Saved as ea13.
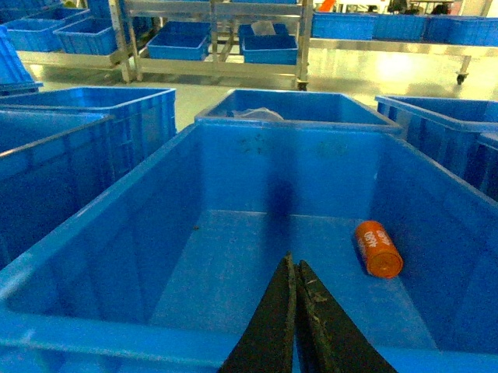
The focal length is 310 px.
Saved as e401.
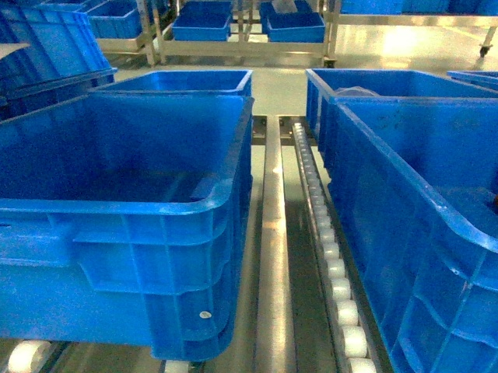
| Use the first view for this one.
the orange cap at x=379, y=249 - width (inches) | 2 |
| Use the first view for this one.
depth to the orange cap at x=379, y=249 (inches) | 16 |
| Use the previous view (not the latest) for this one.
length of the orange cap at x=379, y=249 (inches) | 4 |
